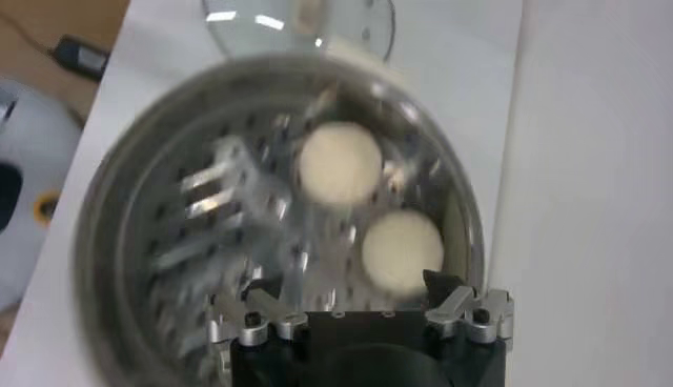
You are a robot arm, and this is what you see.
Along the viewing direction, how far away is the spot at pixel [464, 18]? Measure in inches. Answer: About 23.5 in.
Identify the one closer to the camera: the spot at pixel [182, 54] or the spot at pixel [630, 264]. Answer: The spot at pixel [630, 264].
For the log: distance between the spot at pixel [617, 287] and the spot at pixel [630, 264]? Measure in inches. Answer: About 1.2 in.
